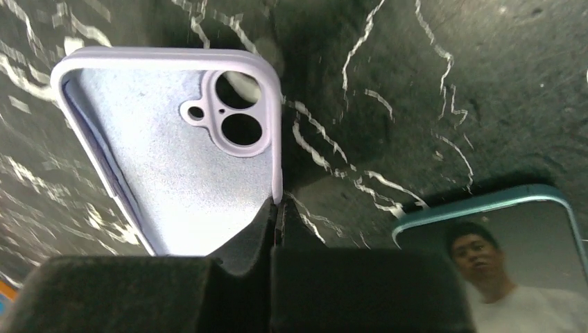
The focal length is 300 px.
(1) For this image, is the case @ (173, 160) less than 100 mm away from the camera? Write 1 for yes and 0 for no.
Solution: 0
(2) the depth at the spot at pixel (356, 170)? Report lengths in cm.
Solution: about 14 cm
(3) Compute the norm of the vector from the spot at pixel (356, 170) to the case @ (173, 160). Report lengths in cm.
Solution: about 9 cm
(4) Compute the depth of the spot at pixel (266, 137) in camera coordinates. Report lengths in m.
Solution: about 0.13 m
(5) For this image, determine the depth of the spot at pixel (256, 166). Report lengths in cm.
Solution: about 14 cm
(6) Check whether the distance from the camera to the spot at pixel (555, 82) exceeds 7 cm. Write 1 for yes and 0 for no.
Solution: 1
